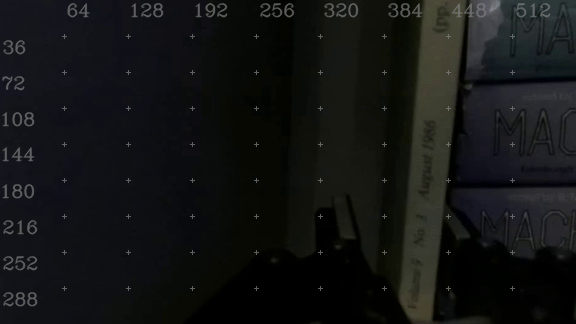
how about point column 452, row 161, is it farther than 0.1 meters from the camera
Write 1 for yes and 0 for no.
1

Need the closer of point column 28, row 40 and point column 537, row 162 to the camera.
Point column 28, row 40 is closer to the camera.

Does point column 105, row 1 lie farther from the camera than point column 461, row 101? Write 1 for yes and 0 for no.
0

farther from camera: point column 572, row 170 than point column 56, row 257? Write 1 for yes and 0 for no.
1

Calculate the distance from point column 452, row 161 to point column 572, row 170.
approx 0.048 meters

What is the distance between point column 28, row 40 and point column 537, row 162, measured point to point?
About 0.179 meters apart.

